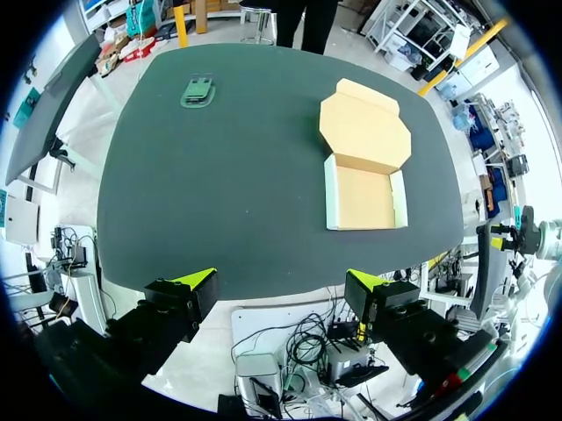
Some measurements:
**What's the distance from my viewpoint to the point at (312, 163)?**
37.2 cm

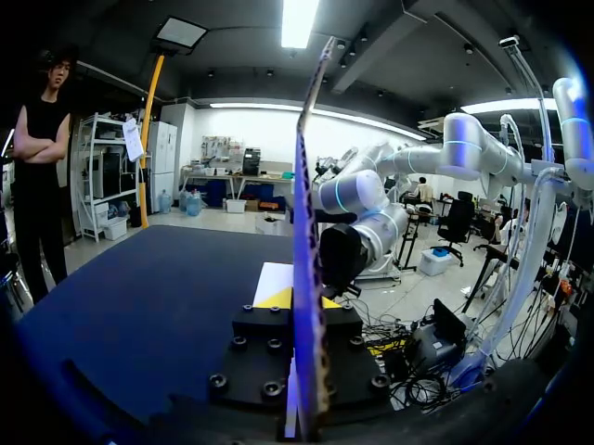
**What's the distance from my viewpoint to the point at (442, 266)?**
195.3 cm

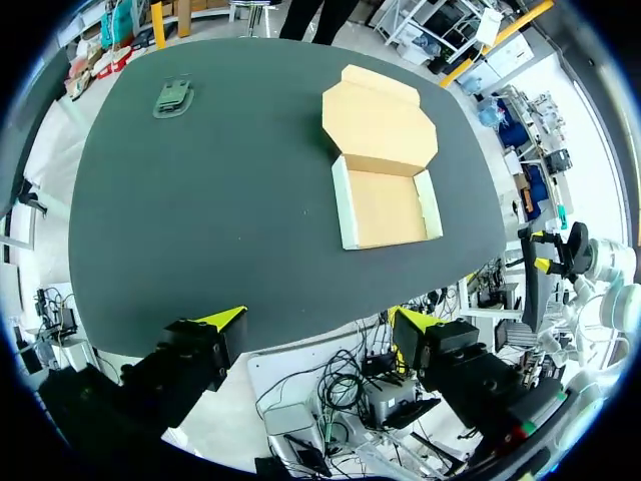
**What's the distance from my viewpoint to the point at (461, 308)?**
142.0 cm

